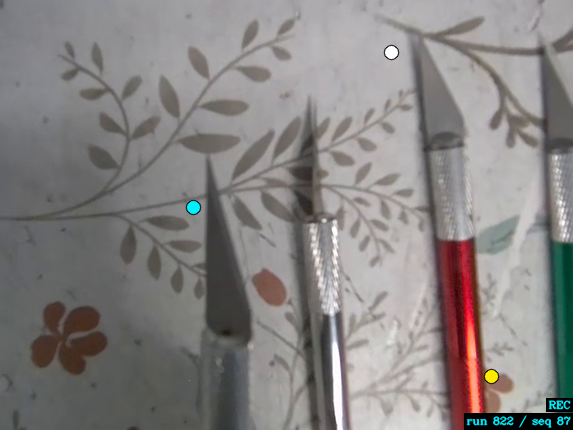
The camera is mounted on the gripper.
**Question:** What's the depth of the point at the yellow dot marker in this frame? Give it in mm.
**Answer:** Estimated at 122 mm.

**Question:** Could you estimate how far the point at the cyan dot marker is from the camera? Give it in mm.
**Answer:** 99 mm from the camera.

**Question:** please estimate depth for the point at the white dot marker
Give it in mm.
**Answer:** The depth is 107 mm.

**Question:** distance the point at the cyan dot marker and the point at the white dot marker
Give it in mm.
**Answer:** approx 55 mm

